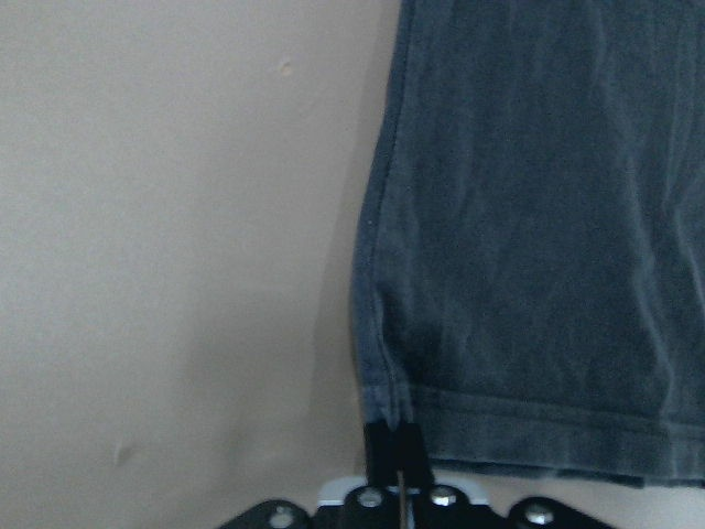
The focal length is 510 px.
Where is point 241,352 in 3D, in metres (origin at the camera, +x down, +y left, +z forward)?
(0.027, 0.036, 0.164)

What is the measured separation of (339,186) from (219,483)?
0.106 meters

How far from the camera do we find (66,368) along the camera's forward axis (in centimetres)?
14.3

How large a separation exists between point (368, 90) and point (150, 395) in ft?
0.432

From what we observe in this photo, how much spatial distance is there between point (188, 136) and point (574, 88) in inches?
6.95

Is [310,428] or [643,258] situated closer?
[310,428]

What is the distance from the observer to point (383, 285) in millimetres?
187

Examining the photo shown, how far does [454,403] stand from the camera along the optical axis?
0.634ft

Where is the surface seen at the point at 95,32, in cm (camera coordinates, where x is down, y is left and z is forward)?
(-7.3, 8.0, 15.8)

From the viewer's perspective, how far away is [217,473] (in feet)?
0.510

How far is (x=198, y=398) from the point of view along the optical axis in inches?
6.16

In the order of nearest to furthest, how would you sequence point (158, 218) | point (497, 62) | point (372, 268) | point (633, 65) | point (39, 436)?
point (39, 436) → point (158, 218) → point (372, 268) → point (497, 62) → point (633, 65)

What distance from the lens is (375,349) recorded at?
0.585ft

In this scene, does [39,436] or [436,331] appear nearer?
[39,436]

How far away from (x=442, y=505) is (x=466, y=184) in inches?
5.22

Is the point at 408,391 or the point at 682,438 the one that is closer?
the point at 408,391

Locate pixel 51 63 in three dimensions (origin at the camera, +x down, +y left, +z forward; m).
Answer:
(-0.061, 0.090, 0.153)

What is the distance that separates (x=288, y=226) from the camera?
0.176 meters

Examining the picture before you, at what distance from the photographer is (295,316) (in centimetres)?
17.2

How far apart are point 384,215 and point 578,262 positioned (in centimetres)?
9.7

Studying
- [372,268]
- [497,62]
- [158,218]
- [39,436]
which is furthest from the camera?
[497,62]

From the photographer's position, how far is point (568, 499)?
213mm

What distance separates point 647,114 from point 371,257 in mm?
172
